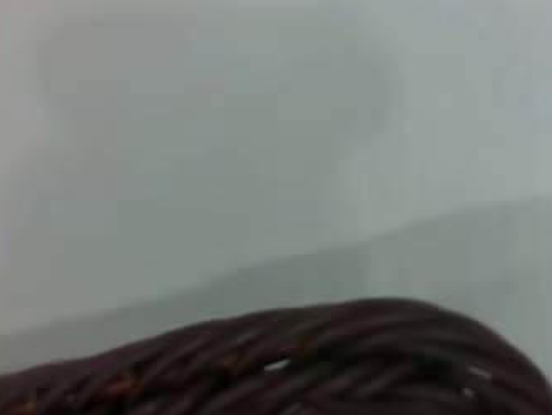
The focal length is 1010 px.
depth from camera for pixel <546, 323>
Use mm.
285 mm
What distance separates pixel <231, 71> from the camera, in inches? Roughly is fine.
13 in
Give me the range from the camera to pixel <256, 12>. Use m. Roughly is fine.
0.32 m
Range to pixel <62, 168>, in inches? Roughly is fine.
13 in
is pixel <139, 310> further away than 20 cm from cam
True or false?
true
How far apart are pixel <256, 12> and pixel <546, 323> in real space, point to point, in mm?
129 mm
